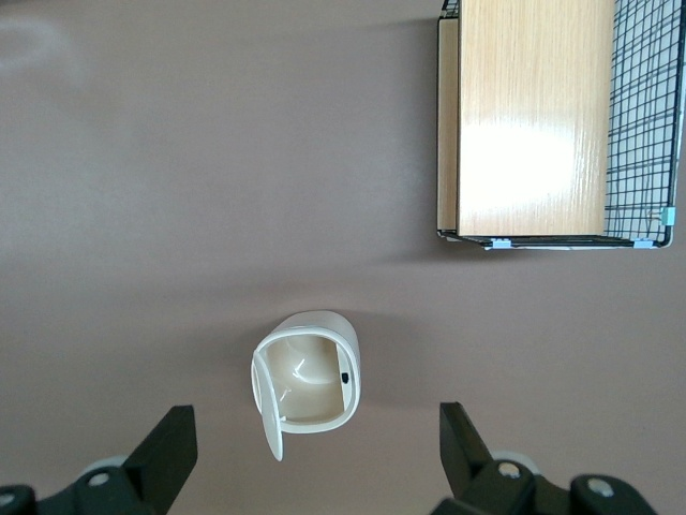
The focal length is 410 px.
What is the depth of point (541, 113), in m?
0.441
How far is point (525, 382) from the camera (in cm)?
62.7
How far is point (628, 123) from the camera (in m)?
0.406
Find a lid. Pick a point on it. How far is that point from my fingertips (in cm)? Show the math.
Where the fingertips would meet: at (321, 400), depth ~ 15.5 cm
Lid: at (272, 405), depth ~ 41.9 cm
Ahead = object depth - fingertip depth = 41.9 - 15.5 = 26.4 cm
Right of the fingertips ~ -6.7 cm
Down from the fingertips ~ 9.6 cm
Distance = sqrt(ahead**2 + right**2 + down**2) = sqrt(26.4**2 + (-6.7)**2 + 9.6**2) = 28.9 cm
